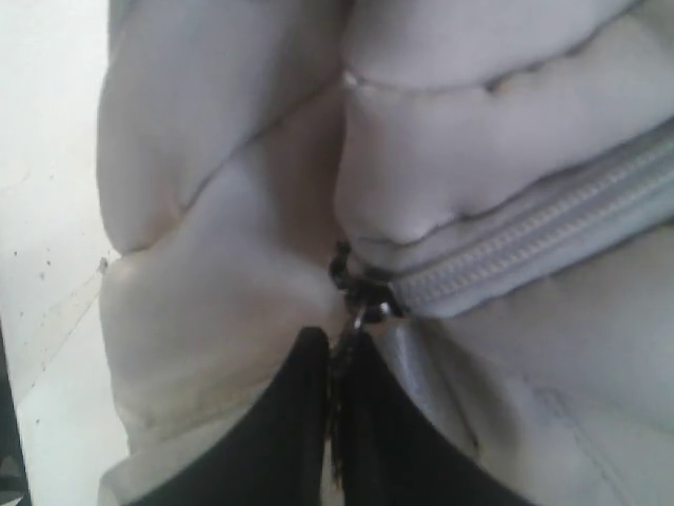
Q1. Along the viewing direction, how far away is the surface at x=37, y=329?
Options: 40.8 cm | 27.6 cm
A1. 27.6 cm

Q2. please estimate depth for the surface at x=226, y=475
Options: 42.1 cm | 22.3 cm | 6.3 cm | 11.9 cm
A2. 6.3 cm

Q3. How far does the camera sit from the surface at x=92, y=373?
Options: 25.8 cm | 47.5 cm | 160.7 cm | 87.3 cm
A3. 25.8 cm

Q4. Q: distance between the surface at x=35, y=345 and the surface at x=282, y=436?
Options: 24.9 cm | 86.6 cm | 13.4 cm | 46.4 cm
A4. 24.9 cm

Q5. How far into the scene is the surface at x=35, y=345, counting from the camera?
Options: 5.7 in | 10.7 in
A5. 10.7 in

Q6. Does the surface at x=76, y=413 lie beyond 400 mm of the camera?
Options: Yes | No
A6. No

